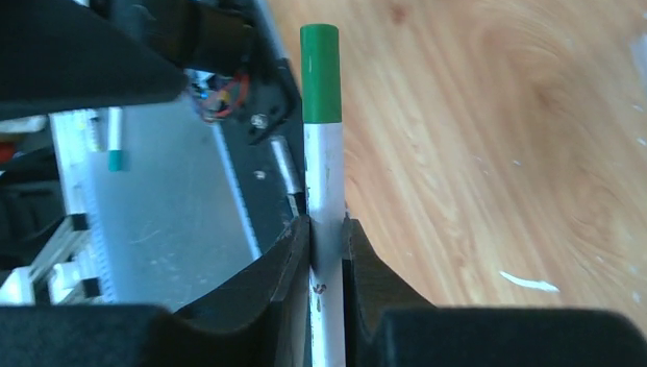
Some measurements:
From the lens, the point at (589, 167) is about 243 millimetres away.
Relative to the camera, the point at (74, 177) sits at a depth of 787 millimetres.
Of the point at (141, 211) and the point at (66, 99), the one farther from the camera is the point at (141, 211).
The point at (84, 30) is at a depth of 178 millimetres.
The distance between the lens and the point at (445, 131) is 306 millimetres.
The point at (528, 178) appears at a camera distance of 267 millimetres.
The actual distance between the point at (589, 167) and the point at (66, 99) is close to 256 millimetres.
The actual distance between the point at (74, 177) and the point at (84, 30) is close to 696 millimetres.
